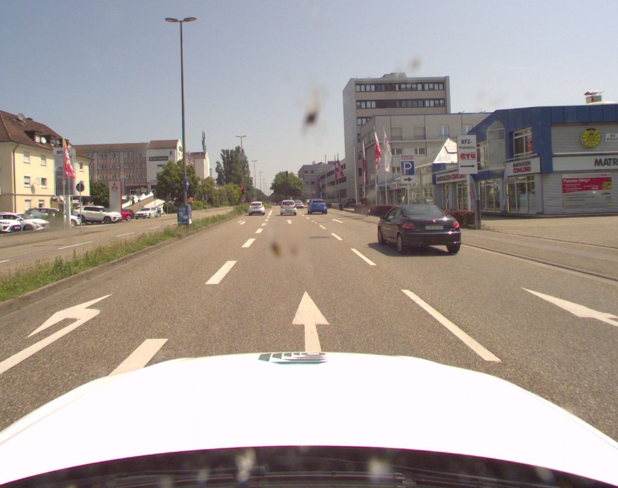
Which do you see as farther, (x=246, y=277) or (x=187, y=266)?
(x=187, y=266)

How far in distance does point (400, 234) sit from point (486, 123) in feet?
77.2

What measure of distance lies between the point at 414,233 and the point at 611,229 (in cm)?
985

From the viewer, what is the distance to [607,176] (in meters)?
25.4

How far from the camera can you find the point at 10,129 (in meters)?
45.7

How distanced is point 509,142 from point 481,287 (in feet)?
80.5

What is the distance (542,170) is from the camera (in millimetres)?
24907

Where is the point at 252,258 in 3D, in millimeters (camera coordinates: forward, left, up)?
(11112, 1564, -359)

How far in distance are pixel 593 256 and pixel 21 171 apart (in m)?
54.2

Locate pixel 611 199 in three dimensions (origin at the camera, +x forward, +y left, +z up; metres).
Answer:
(25.61, -18.08, 2.75)

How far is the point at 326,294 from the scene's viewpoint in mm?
6867

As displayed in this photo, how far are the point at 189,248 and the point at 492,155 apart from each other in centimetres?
2386

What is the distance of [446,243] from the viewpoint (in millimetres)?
10691

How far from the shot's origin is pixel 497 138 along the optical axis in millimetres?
29860

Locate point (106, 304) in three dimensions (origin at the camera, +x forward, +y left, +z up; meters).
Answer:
(6.15, 3.07, -0.88)

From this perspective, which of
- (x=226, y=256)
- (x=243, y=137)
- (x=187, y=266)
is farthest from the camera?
(x=243, y=137)

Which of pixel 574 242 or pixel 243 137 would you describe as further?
pixel 243 137

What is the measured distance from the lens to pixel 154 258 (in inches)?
440

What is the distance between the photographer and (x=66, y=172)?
96.0ft

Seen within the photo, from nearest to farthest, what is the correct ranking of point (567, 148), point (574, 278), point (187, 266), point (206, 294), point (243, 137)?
point (206, 294)
point (574, 278)
point (187, 266)
point (567, 148)
point (243, 137)

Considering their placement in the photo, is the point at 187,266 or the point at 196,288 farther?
the point at 187,266

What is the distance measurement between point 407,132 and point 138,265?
58811 mm

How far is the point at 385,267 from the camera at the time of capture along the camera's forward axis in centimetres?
940
